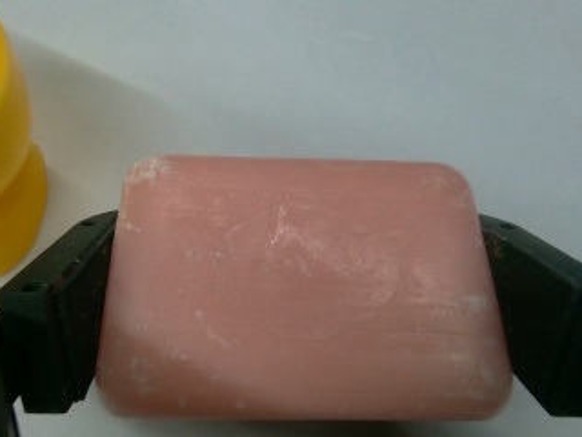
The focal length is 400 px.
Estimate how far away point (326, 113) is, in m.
0.14
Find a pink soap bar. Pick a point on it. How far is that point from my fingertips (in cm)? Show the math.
Where the fingertips would meet: at (288, 241), depth ≈ 11.2 cm
Pink soap bar: at (302, 299), depth ≈ 7.2 cm
Ahead = object depth - fingertip depth = 7.2 - 11.2 = -4.0 cm
Right of the fingertips ≈ -0.1 cm
Down from the fingertips ≈ 0.8 cm
Straight-line distance = sqrt(ahead^2 + right^2 + down^2) = sqrt((-4.0)^2 + (-0.1)^2 + 0.8^2) = 4.1 cm
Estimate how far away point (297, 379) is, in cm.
6.8
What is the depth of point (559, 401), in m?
0.07
